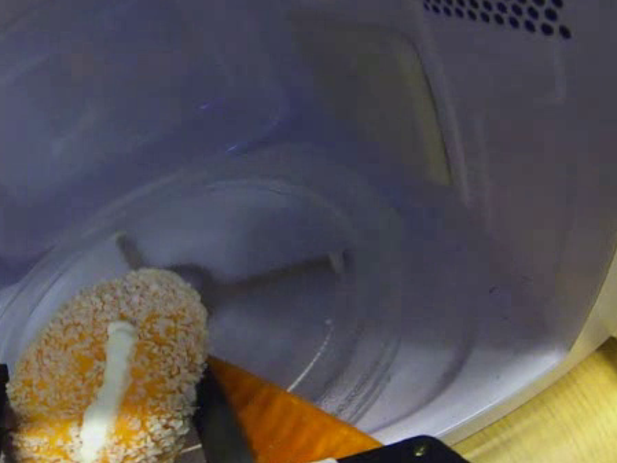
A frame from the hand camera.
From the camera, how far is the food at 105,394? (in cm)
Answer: 10.1 cm
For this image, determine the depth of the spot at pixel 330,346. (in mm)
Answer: 171 mm
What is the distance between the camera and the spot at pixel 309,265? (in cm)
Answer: 21.2 cm
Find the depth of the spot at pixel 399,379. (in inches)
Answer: 6.0 in
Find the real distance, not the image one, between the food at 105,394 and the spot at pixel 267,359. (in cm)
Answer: 8.1 cm
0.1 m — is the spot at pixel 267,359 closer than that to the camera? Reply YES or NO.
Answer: NO
